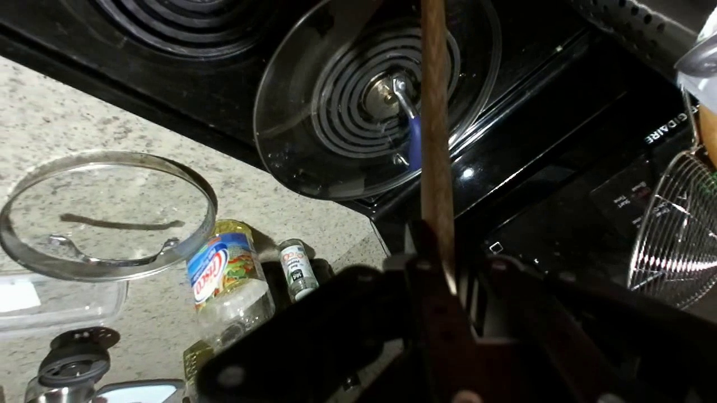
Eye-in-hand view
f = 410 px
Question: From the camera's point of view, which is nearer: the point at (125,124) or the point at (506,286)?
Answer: The point at (506,286).

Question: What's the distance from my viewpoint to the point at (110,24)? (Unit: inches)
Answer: Approximately 12.4 inches.

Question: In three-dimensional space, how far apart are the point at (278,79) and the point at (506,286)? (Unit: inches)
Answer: Approximately 13.2 inches.

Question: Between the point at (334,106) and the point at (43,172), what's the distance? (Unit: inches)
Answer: Approximately 12.3 inches.

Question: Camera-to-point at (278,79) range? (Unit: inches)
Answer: Approximately 15.5 inches.

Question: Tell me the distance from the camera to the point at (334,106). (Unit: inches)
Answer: Approximately 17.7 inches.

